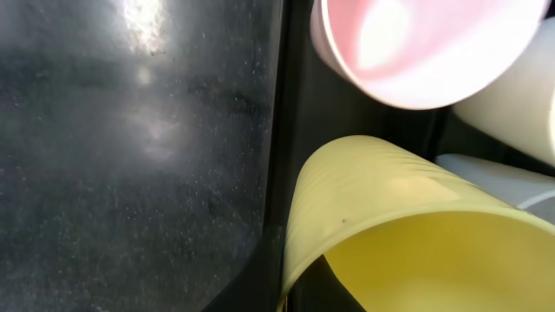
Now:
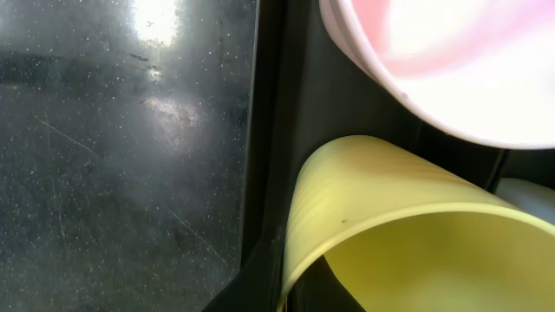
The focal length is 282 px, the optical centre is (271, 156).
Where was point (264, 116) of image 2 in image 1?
[282, 109]
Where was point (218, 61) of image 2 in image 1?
[250, 68]
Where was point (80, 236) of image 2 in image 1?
[130, 206]
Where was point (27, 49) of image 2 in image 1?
[109, 57]
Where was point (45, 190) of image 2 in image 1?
[106, 167]
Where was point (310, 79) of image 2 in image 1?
[316, 82]
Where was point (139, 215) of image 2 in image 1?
[181, 187]
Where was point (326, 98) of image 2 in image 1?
[327, 96]
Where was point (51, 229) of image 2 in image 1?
[106, 200]
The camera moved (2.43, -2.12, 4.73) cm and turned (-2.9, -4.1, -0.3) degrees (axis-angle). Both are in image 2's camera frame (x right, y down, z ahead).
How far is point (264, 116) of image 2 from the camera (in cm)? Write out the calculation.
Match in image 1: (282, 109)
Lens distortion: small
Without the rotation = (282, 109) rotated by (2.9, 4.1, 0.3) degrees = (303, 94)
Disparity in x = 303 - 264 = 39 px
Pixels from centre = 303 - 271 = 32 px
Depth = (focal length * move right - pixels from centre * move ahead) / disparity = (282 * 2.43 - 32 * 4.73) / 39 = (685.26 - 151.36) / 39 = 533.9 / 39 = 13.7 cm
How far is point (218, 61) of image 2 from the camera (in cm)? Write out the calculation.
Match in image 1: (250, 68)
Lens distortion: small
Without the rotation = (250, 68) rotated by (2.9, 4.1, 0.3) degrees = (271, 52)
Disparity in x = 271 - 218 = 53 px
Pixels from centre = 271 - 271 = 0 px
Depth = (focal length * move right - pixels from centre * move ahead) / disparity = (282 * 2.43 - 0 * 4.73) / 53 = (685.26 - 0) / 53 = 685.26 / 53 = 12.9 cm
